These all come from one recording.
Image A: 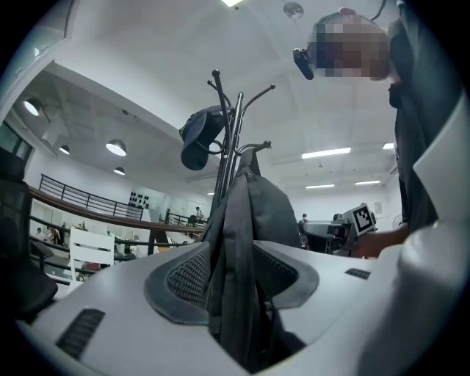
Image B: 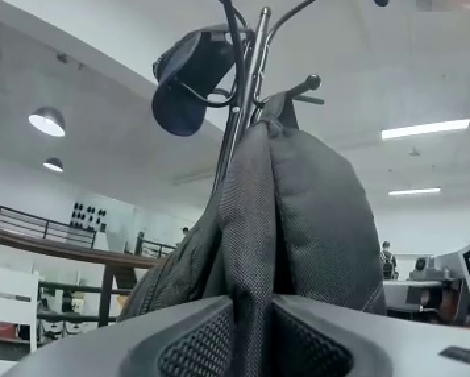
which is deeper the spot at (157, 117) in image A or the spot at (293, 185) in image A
the spot at (293, 185) in image A
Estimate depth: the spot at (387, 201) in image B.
5.06 m
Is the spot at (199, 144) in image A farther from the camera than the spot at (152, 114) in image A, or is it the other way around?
the spot at (152, 114) in image A
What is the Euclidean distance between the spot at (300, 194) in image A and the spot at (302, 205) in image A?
0.58 m
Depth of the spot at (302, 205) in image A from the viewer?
5.53 m
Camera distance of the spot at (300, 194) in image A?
5.68 m
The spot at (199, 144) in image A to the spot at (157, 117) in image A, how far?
1.28 m
